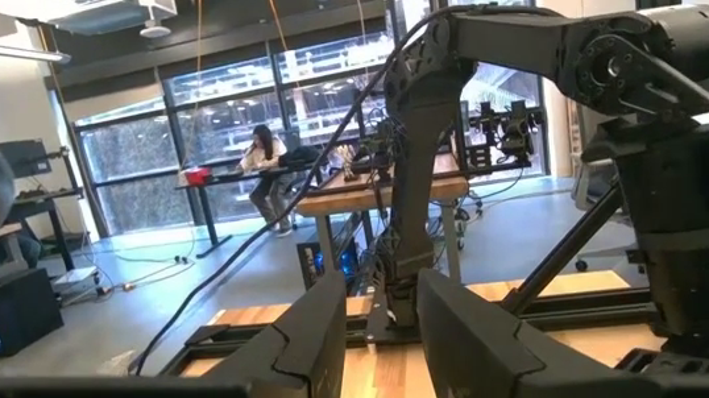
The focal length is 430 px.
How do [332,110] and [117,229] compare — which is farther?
[117,229]

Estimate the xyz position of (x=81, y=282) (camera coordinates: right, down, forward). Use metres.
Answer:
(-2.498, 0.763, 3.804)

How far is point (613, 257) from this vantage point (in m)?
2.654

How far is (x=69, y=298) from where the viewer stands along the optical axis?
3.748m

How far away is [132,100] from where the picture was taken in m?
4.708

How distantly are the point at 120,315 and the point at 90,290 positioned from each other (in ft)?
2.749

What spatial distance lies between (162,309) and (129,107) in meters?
2.603

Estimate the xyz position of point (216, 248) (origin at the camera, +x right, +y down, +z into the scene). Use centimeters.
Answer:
(-144.7, 51.8, 443.8)

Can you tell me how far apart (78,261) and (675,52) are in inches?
213.36

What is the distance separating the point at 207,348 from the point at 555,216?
3.583 meters

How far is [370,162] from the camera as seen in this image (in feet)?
6.786

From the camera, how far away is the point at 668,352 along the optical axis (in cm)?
25.2

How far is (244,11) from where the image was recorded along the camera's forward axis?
4.299 meters

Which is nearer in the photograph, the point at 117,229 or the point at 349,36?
the point at 349,36

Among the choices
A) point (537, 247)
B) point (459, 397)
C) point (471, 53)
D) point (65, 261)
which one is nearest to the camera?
point (459, 397)

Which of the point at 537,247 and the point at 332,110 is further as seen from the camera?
the point at 332,110

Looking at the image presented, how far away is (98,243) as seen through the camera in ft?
16.563

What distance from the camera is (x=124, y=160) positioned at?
192.27 inches

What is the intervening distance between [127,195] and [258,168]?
1.933 metres

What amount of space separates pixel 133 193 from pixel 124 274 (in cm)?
126.3

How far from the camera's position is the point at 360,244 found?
121.50 inches

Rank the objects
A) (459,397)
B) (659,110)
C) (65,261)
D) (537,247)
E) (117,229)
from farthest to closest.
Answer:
1. (117,229)
2. (65,261)
3. (537,247)
4. (659,110)
5. (459,397)

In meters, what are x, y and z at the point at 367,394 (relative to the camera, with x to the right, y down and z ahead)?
(0.016, 0.250, 0.539)
